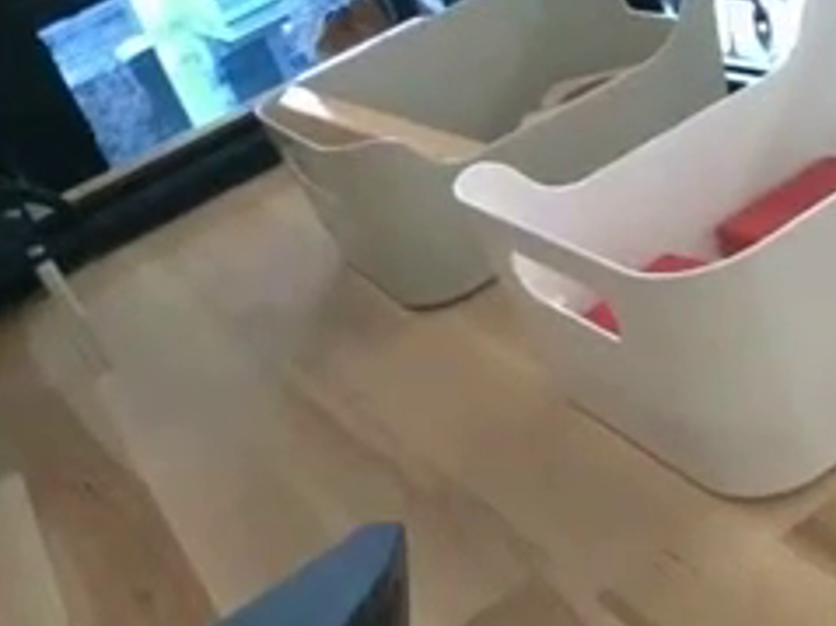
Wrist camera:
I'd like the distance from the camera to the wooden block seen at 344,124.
21.1 inches.

